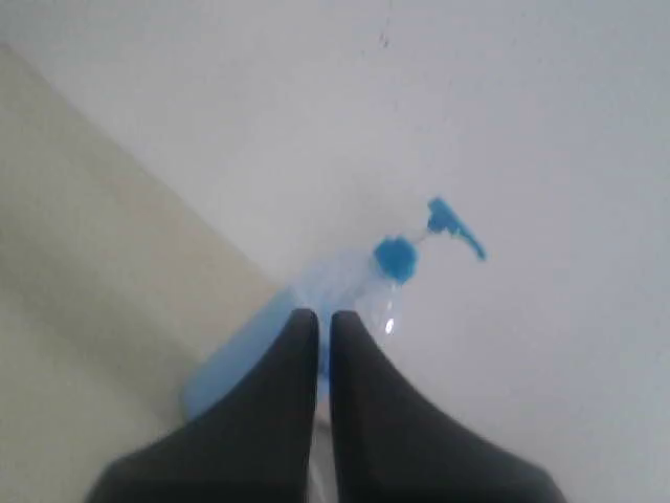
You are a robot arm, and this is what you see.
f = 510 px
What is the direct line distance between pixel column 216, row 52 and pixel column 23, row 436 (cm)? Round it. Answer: 43cm
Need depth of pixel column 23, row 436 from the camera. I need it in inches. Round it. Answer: 12in
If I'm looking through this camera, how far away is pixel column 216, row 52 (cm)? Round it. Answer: 59cm
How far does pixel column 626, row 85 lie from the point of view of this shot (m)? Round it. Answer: 0.58m
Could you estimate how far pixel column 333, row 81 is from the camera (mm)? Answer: 598mm
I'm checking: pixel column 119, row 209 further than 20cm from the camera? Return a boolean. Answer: True
